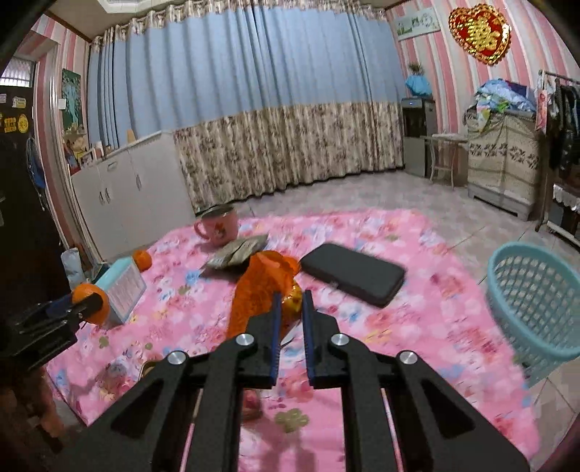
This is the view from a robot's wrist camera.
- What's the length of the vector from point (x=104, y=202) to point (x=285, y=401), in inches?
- My estimate is 77.9 inches.
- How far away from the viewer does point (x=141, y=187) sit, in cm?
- 144.3 centimetres, roughly.
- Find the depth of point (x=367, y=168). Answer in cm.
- I'd estimate 271.5 centimetres.
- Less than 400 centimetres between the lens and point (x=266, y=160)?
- Yes
